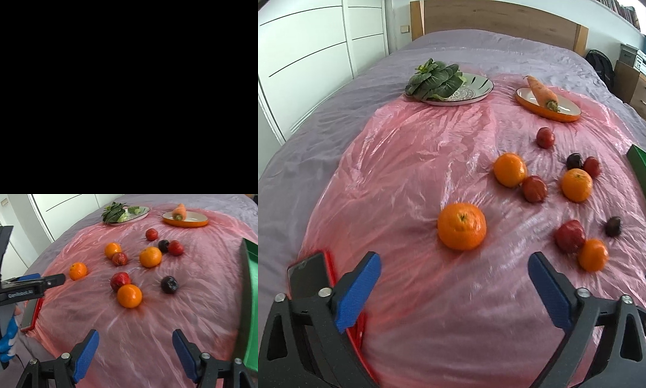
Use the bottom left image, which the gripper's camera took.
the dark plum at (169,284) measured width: 2.8 centimeters
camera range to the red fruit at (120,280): 20.1 centimeters
